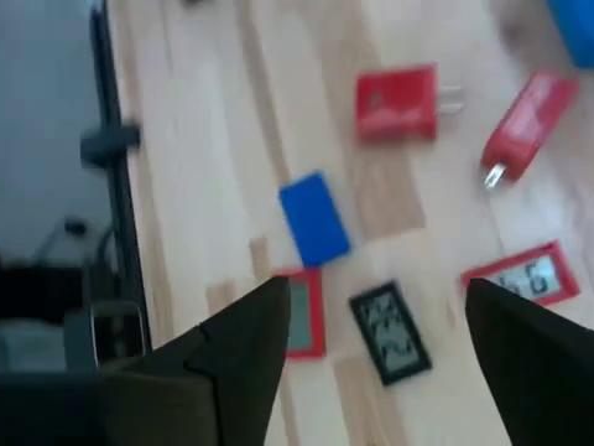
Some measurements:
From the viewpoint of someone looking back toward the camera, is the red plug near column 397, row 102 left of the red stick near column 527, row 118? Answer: No.
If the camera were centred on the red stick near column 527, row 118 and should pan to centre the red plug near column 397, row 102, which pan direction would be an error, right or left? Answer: Right.
